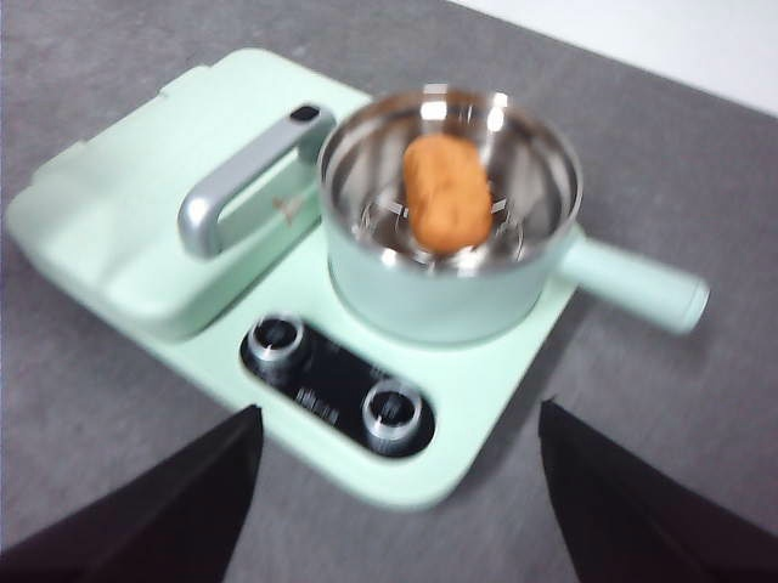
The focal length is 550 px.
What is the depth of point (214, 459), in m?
0.096
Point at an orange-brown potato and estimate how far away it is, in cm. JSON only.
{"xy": [446, 187], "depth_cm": 32.3}
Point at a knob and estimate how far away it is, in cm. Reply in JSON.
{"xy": [393, 401], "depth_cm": 31.2}
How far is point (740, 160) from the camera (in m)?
0.547
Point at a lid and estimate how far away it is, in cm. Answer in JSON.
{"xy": [99, 221], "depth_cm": 36.6}
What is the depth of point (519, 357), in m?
0.351
